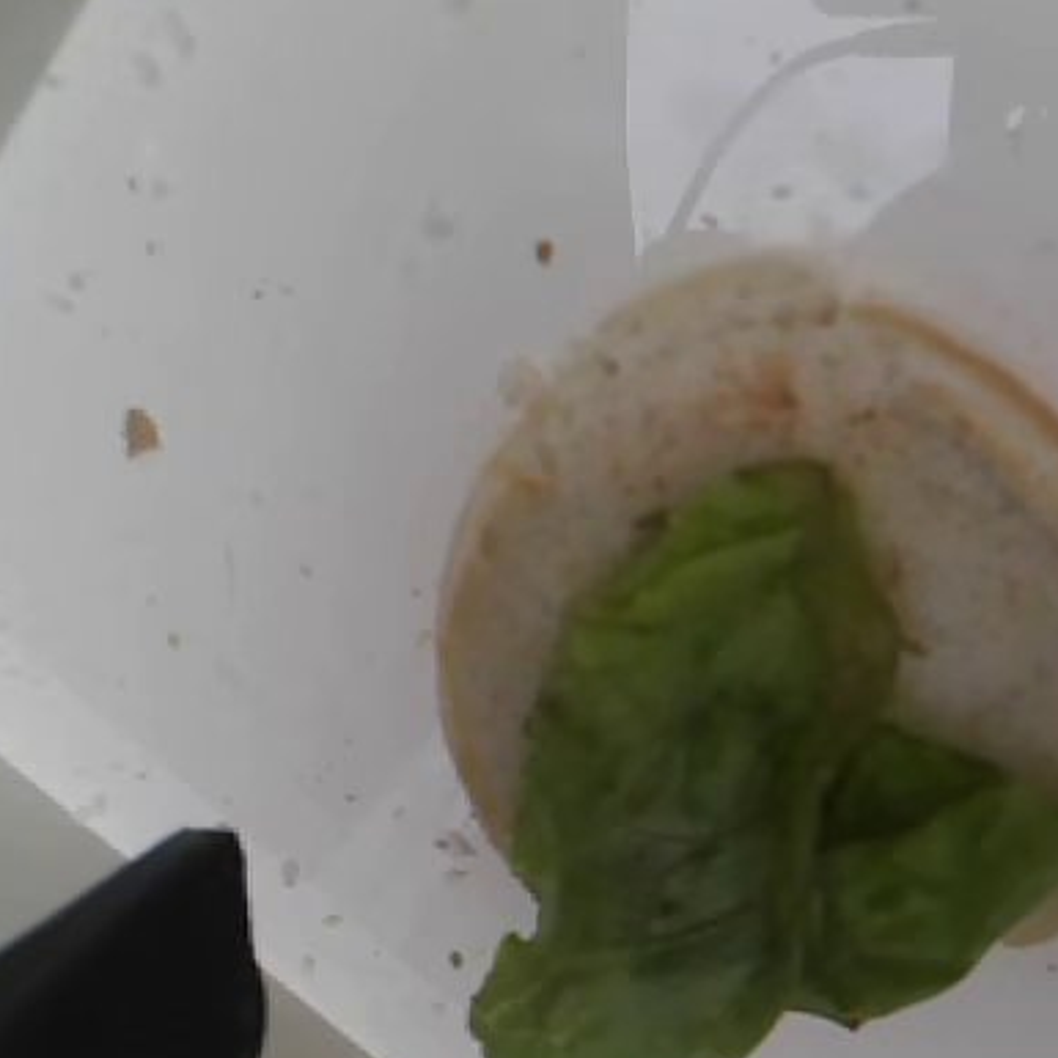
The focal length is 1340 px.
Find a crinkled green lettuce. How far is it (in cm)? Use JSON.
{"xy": [713, 776], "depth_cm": 14.3}
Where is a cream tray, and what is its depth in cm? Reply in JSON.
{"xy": [254, 278], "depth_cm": 15.9}
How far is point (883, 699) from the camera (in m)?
0.148
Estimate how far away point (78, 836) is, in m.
0.200
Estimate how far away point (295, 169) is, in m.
0.152
